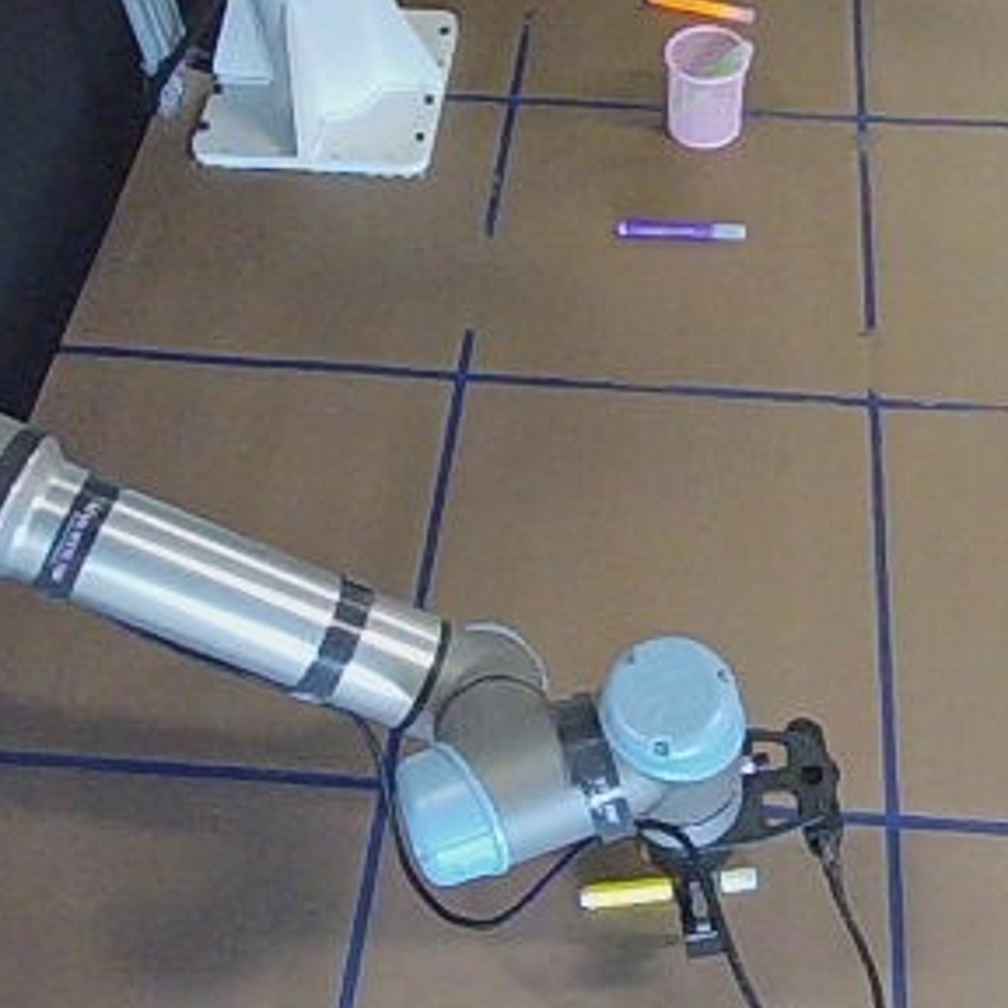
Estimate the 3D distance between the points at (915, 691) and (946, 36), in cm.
85.2
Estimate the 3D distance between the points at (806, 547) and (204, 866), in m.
0.557
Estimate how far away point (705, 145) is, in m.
1.436
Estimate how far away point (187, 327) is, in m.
1.291
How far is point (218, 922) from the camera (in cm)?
96.3
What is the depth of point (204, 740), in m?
1.044
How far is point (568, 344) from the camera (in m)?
1.272
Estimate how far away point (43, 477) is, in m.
0.739
